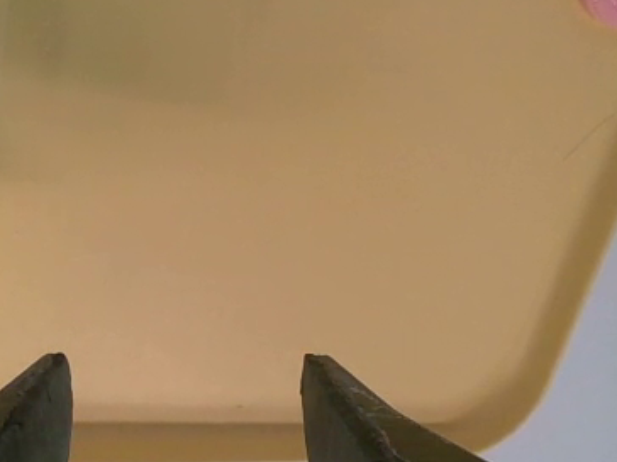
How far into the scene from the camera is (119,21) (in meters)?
0.182

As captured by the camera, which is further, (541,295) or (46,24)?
(541,295)

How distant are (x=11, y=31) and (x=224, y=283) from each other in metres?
0.095

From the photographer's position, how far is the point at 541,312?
0.953 ft

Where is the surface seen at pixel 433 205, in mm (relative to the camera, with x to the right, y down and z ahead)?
(39, -8, 249)

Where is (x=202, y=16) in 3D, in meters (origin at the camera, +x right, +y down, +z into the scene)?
(-0.028, -0.056, 0.192)

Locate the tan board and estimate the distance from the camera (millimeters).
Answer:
[287,127], 214 millimeters

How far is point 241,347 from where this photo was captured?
233 millimetres

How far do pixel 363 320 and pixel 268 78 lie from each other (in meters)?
0.091

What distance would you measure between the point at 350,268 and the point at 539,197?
7.6 centimetres

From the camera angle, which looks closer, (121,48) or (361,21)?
(121,48)

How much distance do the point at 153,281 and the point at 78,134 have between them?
0.049 meters

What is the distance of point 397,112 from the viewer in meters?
0.230

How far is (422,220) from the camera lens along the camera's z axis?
0.819 ft

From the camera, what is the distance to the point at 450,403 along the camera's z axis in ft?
0.941

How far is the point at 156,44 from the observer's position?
188 millimetres

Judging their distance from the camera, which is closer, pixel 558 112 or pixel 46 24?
pixel 46 24

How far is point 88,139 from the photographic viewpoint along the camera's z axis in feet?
0.615
